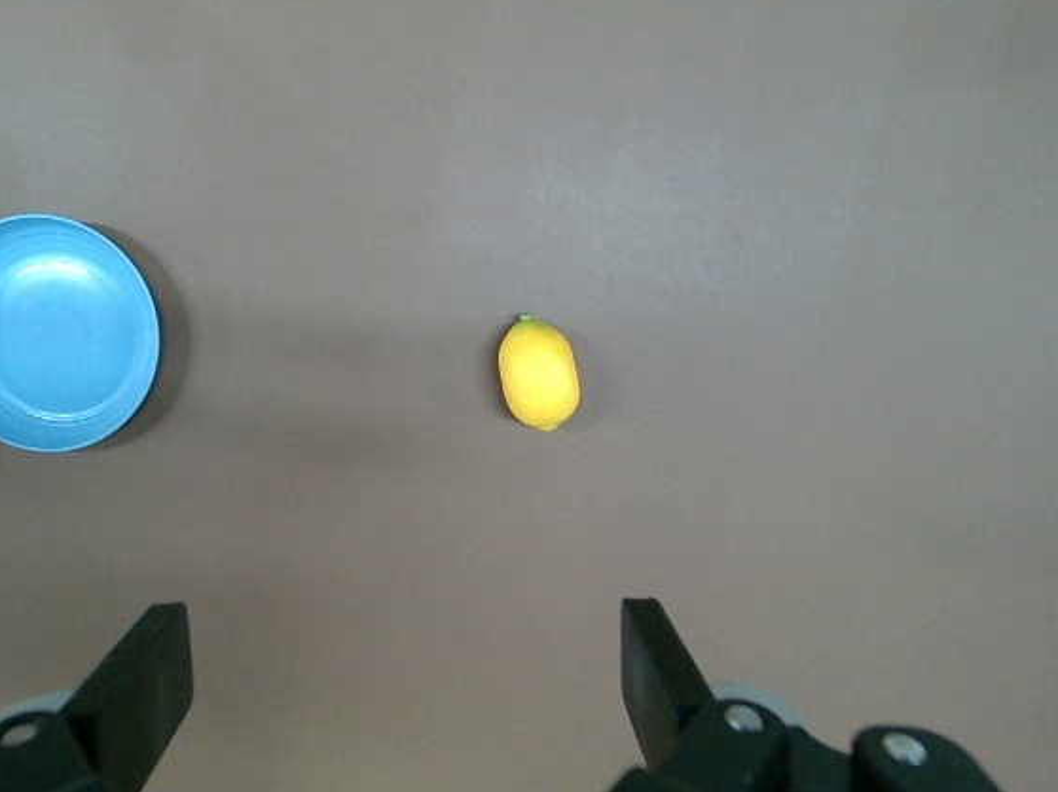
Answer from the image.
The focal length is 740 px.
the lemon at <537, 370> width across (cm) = 5.9
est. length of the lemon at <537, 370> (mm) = 90
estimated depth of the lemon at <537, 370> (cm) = 54.4
